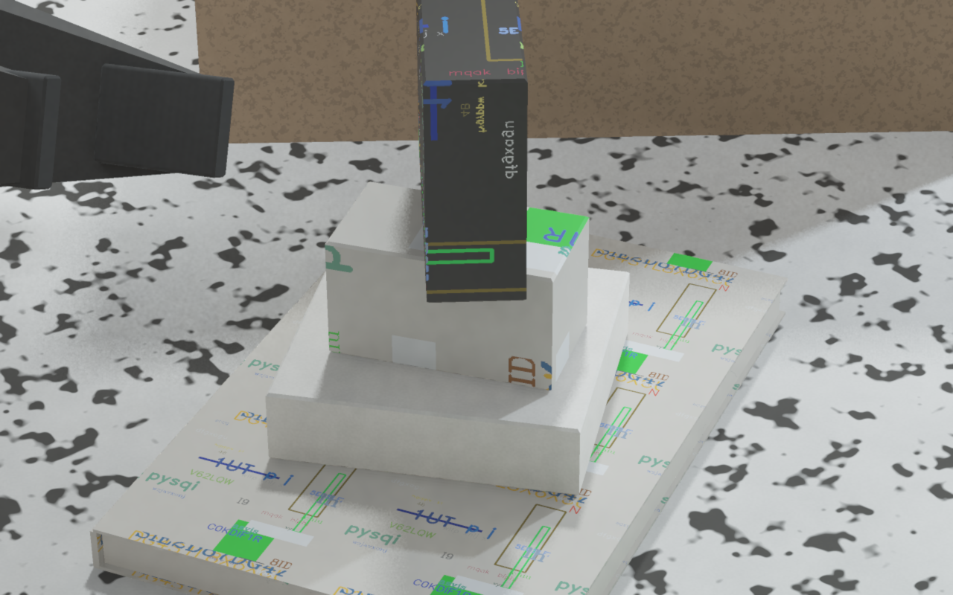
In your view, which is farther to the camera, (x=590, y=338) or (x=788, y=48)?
(x=788, y=48)

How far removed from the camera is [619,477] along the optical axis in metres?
0.78

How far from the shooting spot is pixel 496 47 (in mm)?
720

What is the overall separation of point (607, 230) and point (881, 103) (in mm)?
116

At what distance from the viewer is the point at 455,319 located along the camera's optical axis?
0.77 m

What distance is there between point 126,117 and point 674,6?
1.261 feet

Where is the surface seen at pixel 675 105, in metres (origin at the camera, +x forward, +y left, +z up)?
(0.958, -0.068, 0.066)

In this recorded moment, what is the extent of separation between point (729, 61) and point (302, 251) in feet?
0.54

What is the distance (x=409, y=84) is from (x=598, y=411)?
20.1cm

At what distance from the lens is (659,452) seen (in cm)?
78.4

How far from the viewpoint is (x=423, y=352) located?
77.7 cm

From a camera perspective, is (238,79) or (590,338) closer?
(590,338)

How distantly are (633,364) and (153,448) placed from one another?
14.3 centimetres

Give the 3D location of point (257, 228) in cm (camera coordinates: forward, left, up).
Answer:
(91.4, 7.2, 2.3)

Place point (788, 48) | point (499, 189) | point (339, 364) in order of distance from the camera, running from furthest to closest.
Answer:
point (788, 48)
point (339, 364)
point (499, 189)

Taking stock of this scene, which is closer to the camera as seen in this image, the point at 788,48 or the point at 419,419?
the point at 419,419

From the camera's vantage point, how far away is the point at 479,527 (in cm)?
75.6

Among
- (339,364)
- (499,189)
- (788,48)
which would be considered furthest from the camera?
(788,48)

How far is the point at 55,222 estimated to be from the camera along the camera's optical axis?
917mm

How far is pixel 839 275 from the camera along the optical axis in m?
0.89

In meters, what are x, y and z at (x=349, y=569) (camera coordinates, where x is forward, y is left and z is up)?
(0.741, 0.034, -0.072)

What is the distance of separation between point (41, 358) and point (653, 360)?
0.612 ft

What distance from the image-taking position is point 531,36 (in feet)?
3.09
